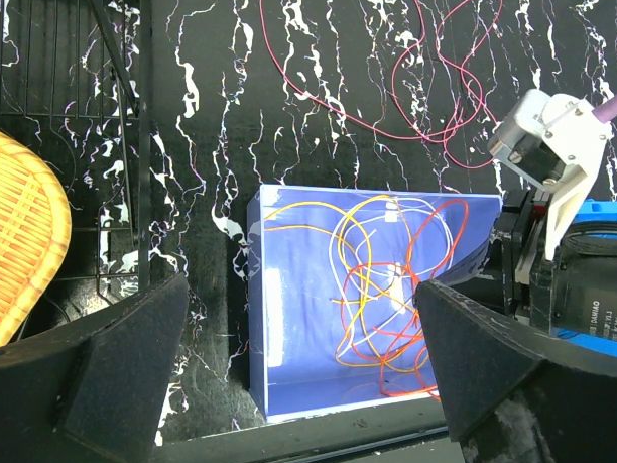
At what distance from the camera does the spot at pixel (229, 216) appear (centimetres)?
~35.2 cm
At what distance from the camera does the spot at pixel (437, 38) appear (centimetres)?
~45.6 cm
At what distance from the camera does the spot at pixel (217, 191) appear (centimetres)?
~35.1 cm
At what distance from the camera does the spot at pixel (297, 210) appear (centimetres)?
~36.7 cm
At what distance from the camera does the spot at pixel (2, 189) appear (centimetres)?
~24.6 cm
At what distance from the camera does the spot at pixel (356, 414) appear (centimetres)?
~37.3 cm
